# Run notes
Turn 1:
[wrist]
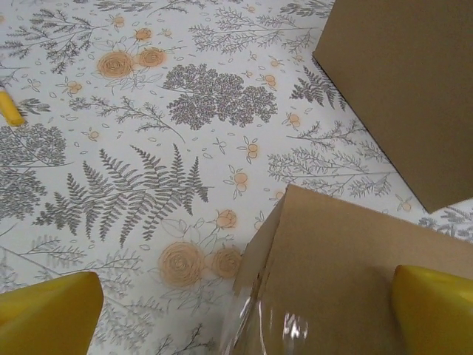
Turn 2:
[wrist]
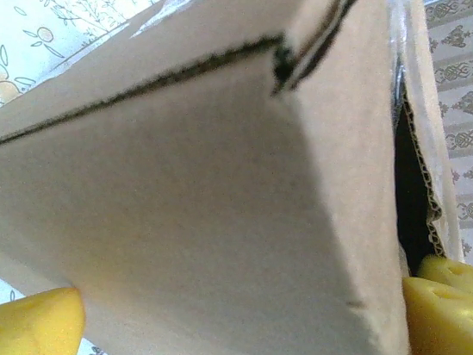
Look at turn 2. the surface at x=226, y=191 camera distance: 1.9 inches.
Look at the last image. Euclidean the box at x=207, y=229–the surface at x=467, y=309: 2.4 inches.
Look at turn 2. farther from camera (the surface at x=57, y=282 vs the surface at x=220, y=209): The surface at x=57, y=282.
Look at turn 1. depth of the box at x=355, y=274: 3.9 inches.
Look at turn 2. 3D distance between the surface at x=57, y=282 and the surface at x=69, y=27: 6.0 inches.
